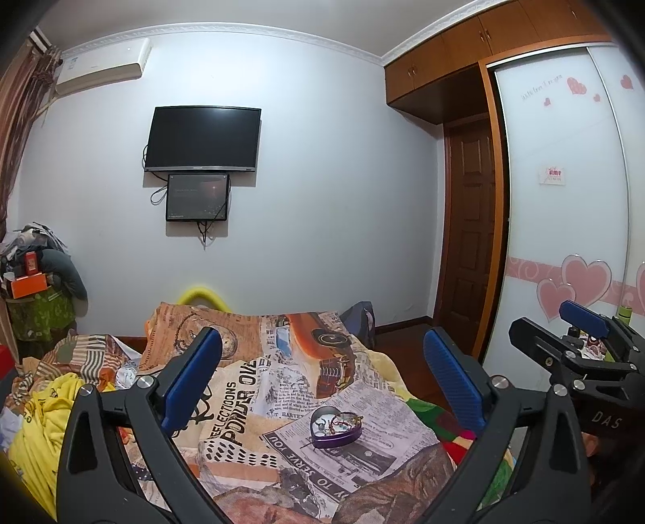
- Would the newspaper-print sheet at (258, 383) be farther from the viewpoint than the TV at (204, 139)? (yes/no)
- no
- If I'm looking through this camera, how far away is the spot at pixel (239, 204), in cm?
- 148.1 centimeters
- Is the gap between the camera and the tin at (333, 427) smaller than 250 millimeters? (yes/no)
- no
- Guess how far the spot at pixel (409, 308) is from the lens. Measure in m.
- 2.232 meters
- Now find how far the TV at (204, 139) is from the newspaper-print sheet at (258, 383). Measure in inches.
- 54.3 inches
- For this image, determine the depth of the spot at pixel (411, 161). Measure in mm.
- 1971 millimeters
